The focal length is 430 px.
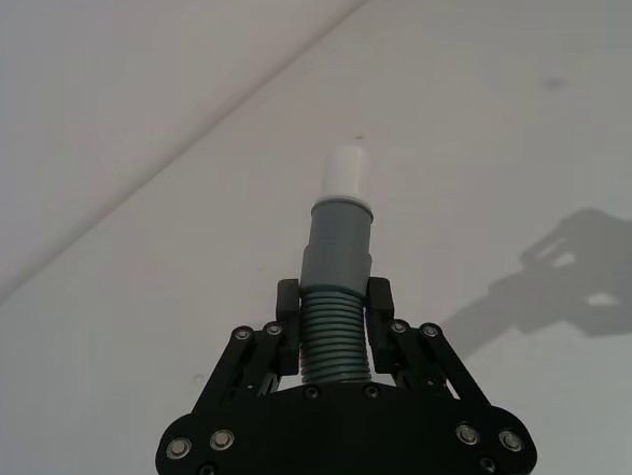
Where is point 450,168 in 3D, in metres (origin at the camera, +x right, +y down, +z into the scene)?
(0.099, -0.050, 0.312)

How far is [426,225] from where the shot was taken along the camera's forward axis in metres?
0.293

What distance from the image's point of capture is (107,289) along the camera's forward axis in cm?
32.5

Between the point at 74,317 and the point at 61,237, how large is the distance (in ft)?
0.257

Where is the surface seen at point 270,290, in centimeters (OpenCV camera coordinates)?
(-3.1, 3.6, 28.8)

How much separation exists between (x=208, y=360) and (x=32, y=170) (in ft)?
0.639

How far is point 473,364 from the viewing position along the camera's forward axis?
9.12 inches

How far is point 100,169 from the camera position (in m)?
0.350

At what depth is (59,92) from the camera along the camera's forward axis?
0.988 ft

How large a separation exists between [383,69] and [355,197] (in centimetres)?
26.6

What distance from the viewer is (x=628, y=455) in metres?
0.183

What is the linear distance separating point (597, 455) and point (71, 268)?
371 millimetres

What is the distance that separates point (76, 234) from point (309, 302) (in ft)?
0.965

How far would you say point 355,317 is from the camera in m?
0.152

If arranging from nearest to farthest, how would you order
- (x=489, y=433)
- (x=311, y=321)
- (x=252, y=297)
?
1. (x=489, y=433)
2. (x=311, y=321)
3. (x=252, y=297)

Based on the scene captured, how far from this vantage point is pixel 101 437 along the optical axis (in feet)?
0.842

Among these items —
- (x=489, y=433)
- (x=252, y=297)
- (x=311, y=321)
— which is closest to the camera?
(x=489, y=433)

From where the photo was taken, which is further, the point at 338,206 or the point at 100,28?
the point at 100,28

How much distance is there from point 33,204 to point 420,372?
32.5 centimetres

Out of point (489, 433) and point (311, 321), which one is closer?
point (489, 433)

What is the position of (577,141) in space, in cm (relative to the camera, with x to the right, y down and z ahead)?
(18.4, -6.7, 29.7)

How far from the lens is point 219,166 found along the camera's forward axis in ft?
1.204
